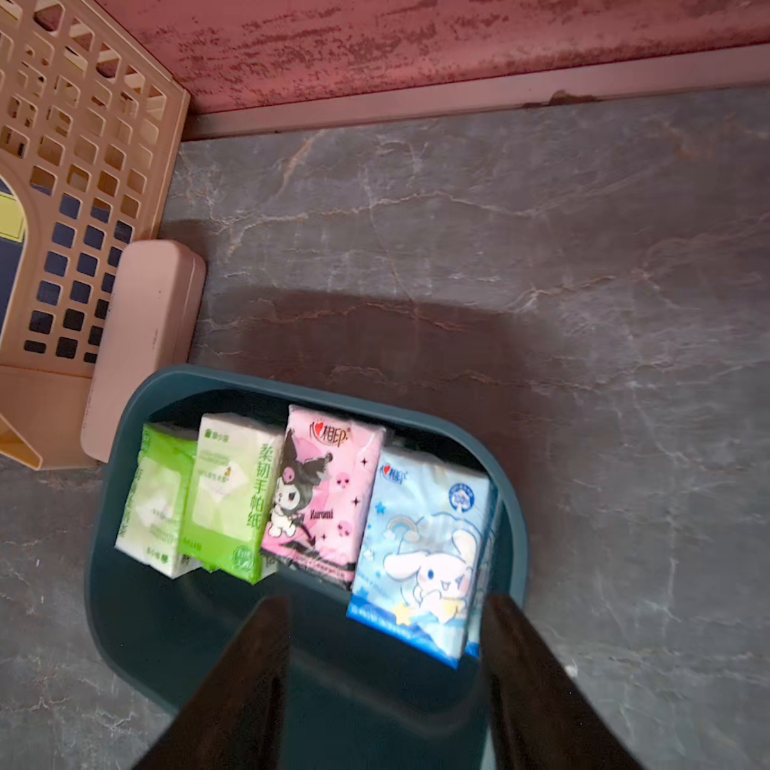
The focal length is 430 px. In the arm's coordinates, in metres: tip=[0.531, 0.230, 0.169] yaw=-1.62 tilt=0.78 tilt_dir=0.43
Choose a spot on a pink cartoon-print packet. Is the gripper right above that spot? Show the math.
Pink cartoon-print packet: pixel (329, 455)
Where the gripper would land: (474, 557)
Error right in the picture ~ -0.069 m
Error up in the picture ~ 0.039 m
Picture right, in the arm's axes = (cos(yaw), sin(yaw)) = (cos(-1.62), sin(-1.62)) = (-0.049, -0.999)
Picture up, in the arm's axes = (-sin(yaw), cos(yaw)) = (0.999, -0.049)
Move = error right * picture right + error up * picture up = -0.069 * (-0.049, -0.999) + 0.039 * (0.999, -0.049) = (0.042, 0.067) m
Target = tip + move = (0.531, 0.230) + (0.042, 0.067) = (0.573, 0.297) m
Length of the move = sqrt(0.042**2 + 0.067**2) = 0.079 m
Lined up (within 0.02 m)? 0.079 >= 0.02, so no
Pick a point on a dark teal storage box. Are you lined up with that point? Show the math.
Dark teal storage box: pixel (380, 707)
Where the gripper would land: (474, 557)
Error right in the picture ~ -0.068 m
Error up in the picture ~ -0.086 m
Picture right, in the arm's axes = (cos(yaw), sin(yaw)) = (cos(-1.62), sin(-1.62)) = (-0.049, -0.999)
Picture up, in the arm's axes = (-sin(yaw), cos(yaw)) = (0.999, -0.049)
Move = error right * picture right + error up * picture up = -0.068 * (-0.049, -0.999) + (-0.086) * (0.999, -0.049) = (-0.083, 0.072) m
Target = tip + move = (0.531, 0.230) + (-0.083, 0.072) = (0.448, 0.302) m
Length of the move = sqrt((-0.083)**2 + 0.072**2) = 0.110 m
Lined up (within 0.02 m)? 0.110 >= 0.02, so no
